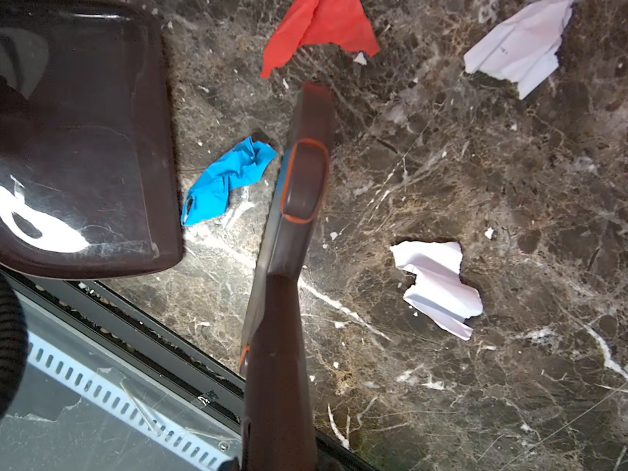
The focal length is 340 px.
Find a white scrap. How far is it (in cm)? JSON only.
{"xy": [513, 53], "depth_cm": 19.4}
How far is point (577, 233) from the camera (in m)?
0.248
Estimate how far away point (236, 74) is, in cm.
23.4
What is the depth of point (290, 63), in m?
0.228
